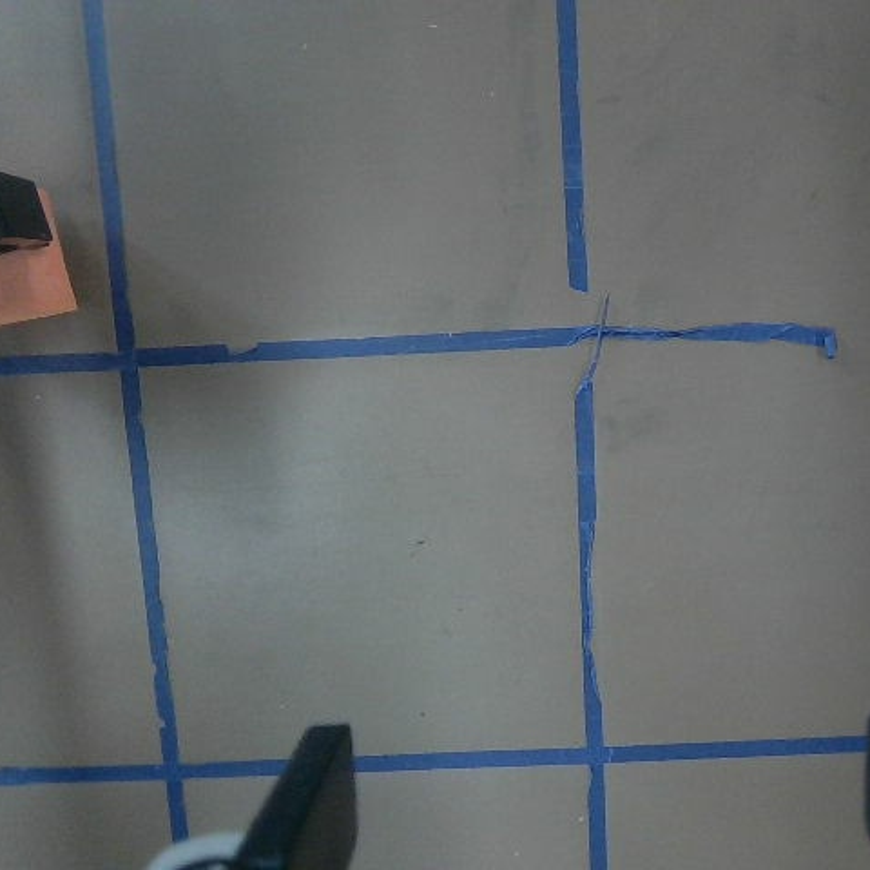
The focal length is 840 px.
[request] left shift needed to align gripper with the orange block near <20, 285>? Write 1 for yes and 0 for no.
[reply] 1
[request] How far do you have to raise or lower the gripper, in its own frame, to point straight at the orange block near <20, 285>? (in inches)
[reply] up 4.1 in
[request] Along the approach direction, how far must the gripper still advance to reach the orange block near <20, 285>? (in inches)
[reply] approximately 9.4 in
